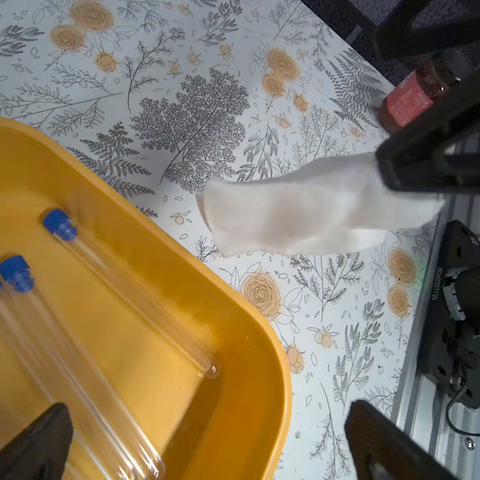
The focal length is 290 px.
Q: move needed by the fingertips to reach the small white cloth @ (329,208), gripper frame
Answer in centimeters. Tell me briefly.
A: Estimate: 4.2 centimeters right, 5.7 centimeters up and 2.9 centimeters forward.
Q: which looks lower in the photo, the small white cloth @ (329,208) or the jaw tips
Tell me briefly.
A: The jaw tips are lower in the photo.
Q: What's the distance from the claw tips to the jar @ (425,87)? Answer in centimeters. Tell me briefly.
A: approx 40.3 centimeters
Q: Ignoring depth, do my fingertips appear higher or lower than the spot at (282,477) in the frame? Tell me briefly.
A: The fingertips are higher in the frame.
